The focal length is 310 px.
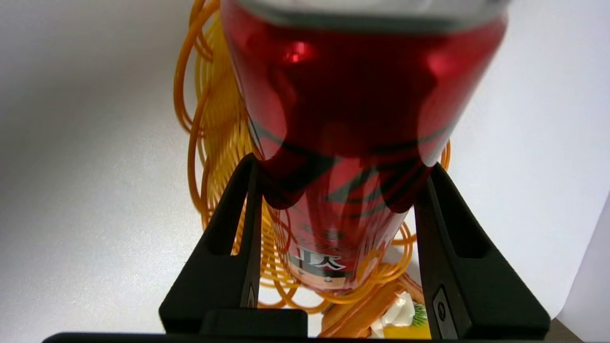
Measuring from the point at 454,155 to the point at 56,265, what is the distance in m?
0.27

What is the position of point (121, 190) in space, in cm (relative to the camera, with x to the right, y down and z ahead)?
(-10.1, 0.9, 16.6)

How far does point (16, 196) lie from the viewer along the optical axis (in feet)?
0.50

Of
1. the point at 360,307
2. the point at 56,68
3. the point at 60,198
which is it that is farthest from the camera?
the point at 360,307

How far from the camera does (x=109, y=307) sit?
196mm

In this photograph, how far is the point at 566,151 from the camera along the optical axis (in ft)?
0.96

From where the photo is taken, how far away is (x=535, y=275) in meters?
0.39

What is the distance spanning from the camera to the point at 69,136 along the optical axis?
0.481ft

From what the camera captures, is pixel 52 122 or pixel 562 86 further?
pixel 562 86

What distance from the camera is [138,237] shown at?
0.18 m

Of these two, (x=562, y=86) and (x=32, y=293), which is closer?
(x=32, y=293)

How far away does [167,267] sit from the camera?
0.20 m

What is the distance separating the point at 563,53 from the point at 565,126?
0.07m

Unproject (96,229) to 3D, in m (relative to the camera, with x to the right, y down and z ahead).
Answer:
(-0.118, 0.032, 0.171)

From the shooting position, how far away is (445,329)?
0.08 m

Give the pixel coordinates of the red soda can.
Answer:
[352, 124]

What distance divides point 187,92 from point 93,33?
0.04 meters

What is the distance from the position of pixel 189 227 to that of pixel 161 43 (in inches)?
4.15
